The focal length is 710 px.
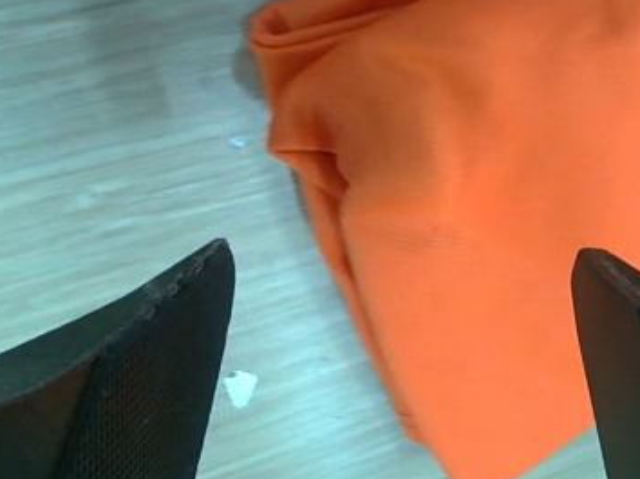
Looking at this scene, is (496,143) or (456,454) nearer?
(496,143)

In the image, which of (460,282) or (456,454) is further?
(456,454)

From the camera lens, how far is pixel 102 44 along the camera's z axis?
16.5cm

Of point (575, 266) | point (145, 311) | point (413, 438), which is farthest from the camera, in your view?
point (413, 438)

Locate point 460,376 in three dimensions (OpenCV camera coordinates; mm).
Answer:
(44, 43, 222)

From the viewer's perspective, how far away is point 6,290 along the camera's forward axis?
0.195m

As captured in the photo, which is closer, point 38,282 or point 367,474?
point 38,282

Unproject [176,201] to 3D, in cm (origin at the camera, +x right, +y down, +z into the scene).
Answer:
(-3.7, -1.0, 19.4)

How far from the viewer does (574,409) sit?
0.258 m

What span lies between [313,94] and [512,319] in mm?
100

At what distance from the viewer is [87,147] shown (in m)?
0.179

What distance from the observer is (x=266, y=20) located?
0.552ft

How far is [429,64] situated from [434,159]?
0.024 m

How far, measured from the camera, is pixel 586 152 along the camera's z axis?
0.189 metres

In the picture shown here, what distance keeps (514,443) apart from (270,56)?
0.167 m

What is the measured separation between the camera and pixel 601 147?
190 millimetres

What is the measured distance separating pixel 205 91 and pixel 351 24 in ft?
0.131

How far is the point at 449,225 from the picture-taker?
187mm

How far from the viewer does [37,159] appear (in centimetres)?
17.7

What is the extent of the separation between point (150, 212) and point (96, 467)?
0.360 feet

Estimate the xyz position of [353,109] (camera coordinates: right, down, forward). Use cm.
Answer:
(0.8, -3.0, 16.5)

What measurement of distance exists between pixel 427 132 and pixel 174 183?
0.067 meters

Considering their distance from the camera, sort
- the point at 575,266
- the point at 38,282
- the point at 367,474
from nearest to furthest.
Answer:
the point at 575,266
the point at 38,282
the point at 367,474
